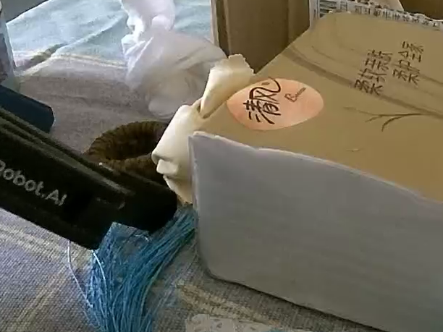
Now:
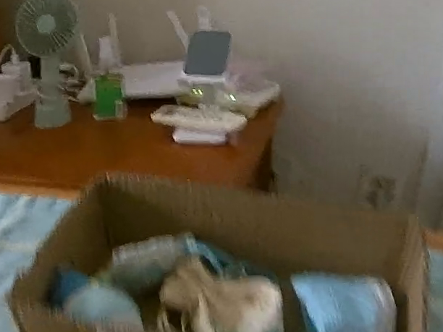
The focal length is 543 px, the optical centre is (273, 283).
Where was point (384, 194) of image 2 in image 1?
out of view
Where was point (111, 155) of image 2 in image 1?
out of view
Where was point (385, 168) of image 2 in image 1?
out of view
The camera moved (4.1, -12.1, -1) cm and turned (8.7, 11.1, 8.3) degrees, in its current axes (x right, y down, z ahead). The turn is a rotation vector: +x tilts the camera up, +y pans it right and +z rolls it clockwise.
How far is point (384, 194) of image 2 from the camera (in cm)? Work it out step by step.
In image 1: out of view, so can't triangulate
Depth: about 101.3 cm
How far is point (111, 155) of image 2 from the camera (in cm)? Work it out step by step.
In image 1: out of view, so can't triangulate
Depth: about 68.1 cm
